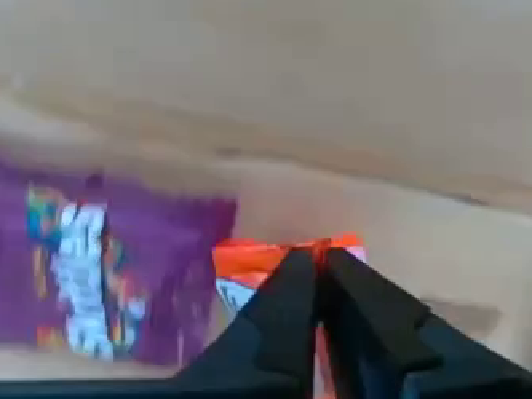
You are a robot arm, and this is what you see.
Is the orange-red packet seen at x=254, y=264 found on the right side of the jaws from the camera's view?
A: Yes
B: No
B

